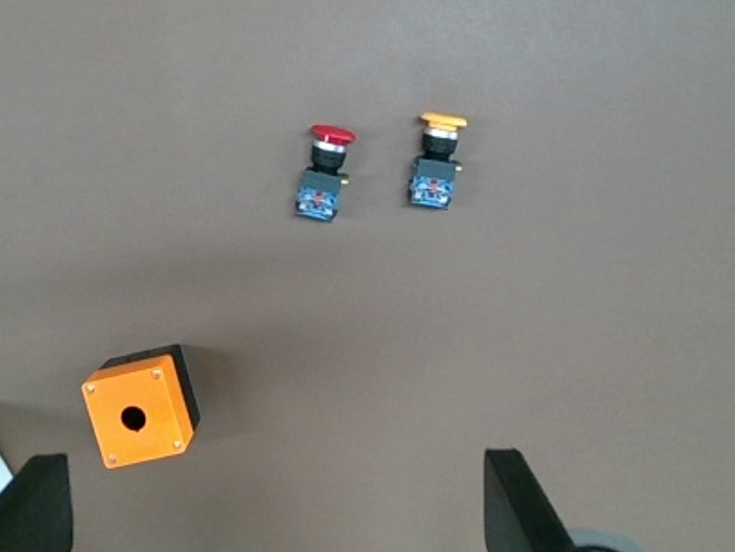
From the end effector fingertips to the red-capped button located at (342, 137) it is 0.44 m.
